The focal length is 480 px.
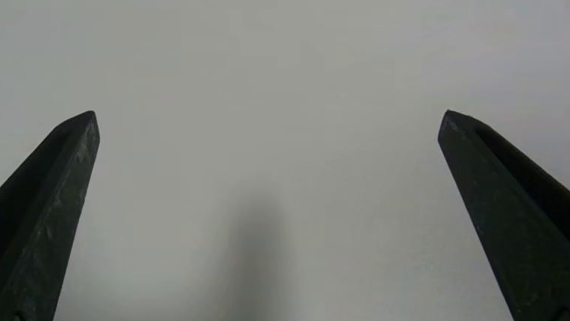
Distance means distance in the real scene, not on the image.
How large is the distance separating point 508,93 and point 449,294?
4.18 inches

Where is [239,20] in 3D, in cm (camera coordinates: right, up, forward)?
(-2.7, 8.0, 27.2)

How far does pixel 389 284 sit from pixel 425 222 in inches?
1.30

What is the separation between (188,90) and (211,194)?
0.199ft

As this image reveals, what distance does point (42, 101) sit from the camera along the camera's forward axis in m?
0.255

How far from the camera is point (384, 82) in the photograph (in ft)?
0.841

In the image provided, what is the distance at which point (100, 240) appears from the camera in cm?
22.7

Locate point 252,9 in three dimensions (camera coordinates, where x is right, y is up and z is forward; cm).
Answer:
(-1.9, 8.8, 27.4)

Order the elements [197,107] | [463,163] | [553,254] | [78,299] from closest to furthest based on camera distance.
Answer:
[553,254], [463,163], [78,299], [197,107]

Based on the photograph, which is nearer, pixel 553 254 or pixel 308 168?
pixel 553 254

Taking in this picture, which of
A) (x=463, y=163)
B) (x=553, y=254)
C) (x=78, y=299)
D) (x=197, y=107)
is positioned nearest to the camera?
(x=553, y=254)

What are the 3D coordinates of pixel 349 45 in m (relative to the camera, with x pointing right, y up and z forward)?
(0.034, 0.063, 0.264)

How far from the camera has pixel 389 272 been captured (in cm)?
22.3

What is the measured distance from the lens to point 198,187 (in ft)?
0.776

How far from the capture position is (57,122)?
0.248 meters

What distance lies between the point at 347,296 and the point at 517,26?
171mm

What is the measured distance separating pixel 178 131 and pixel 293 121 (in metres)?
0.060

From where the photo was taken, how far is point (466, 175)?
0.382 feet

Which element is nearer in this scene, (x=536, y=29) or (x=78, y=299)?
(x=78, y=299)

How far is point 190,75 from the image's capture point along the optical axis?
0.850ft

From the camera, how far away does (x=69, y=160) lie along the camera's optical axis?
0.096 metres

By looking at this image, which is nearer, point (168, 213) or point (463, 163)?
point (463, 163)

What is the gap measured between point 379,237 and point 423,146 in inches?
2.00
